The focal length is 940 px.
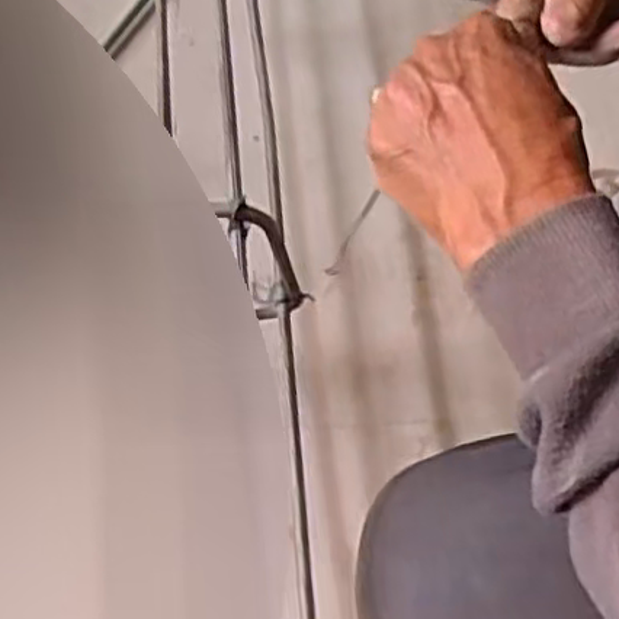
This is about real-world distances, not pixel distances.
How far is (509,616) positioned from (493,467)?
0.212 feet

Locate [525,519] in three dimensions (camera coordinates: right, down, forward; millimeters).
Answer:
(81, 79, 351)

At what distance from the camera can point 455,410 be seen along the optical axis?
1.929ft

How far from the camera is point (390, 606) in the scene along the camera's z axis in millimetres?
364

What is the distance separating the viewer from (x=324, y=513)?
549mm

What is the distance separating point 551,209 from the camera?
1.064ft

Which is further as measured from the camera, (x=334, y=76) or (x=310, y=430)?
(x=334, y=76)

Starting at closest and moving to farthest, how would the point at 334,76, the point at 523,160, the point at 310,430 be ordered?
the point at 523,160 < the point at 310,430 < the point at 334,76

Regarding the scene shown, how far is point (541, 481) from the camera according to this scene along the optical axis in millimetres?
306

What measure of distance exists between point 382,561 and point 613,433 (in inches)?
4.93

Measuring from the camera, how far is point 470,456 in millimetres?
400

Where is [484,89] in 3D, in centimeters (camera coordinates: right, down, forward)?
(6.6, -8.3, 35.5)

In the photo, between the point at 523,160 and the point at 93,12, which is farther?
the point at 93,12

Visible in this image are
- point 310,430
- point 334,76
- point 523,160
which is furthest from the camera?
point 334,76

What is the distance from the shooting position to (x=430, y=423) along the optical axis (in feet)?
1.91

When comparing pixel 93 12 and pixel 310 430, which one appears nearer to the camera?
pixel 310 430

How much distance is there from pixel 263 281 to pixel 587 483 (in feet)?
1.18

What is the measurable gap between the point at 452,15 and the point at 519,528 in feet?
1.67

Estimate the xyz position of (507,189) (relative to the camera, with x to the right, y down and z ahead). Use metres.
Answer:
(0.070, -0.042, 0.334)

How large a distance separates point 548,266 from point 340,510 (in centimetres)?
27.6

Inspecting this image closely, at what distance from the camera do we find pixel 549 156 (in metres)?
0.34

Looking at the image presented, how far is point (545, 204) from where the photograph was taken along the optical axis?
32.7 cm
